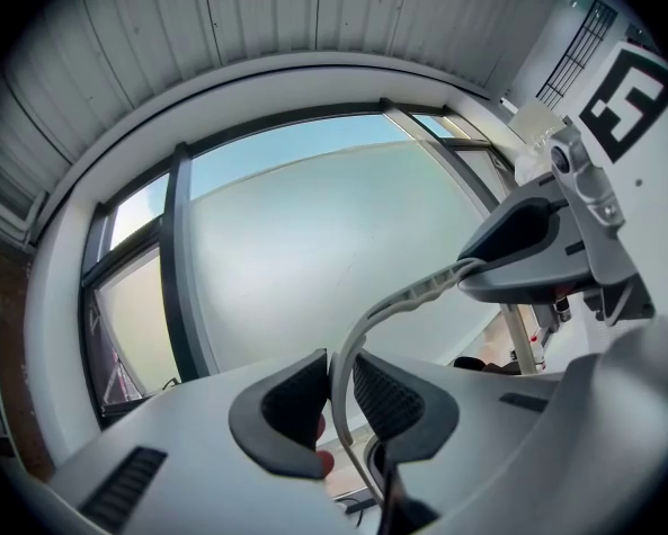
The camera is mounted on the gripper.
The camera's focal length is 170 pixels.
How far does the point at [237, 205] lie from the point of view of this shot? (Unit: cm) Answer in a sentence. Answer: Looking through the camera, the point at [237, 205] is about 76.2 centimetres away.
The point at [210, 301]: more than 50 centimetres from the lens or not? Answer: yes
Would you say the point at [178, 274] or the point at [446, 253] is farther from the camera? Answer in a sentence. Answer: In terms of distance to the camera, between the point at [178, 274] and the point at [446, 253] the larger belongs to the point at [446, 253].
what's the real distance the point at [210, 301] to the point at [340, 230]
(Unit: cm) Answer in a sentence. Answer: A string stretched from the point at [210, 301] to the point at [340, 230] would measure 63.2 centimetres.
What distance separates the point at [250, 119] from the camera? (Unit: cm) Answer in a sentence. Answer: Seen from the camera, the point at [250, 119] lies at a depth of 96.6 centimetres.
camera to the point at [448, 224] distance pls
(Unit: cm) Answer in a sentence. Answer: The point at [448, 224] is at a depth of 80.5 centimetres.
